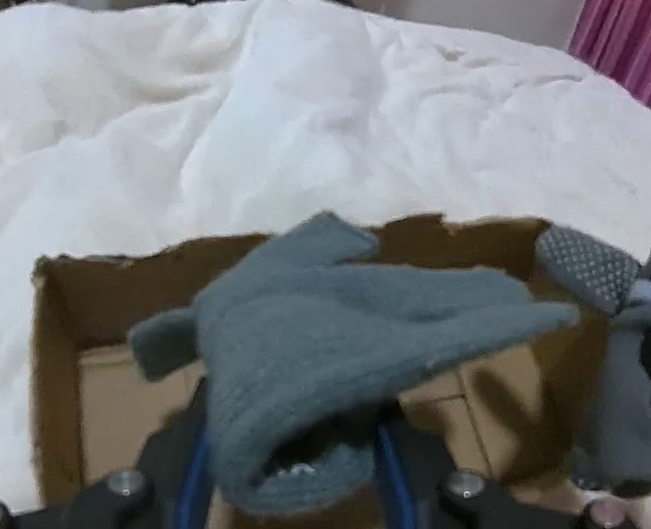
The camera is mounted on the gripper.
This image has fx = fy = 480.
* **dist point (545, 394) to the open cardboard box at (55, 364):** 0.26m.
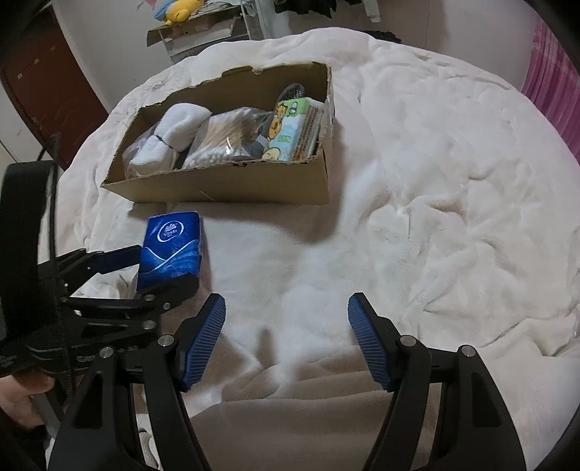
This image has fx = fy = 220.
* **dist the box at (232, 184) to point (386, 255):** 0.14m.
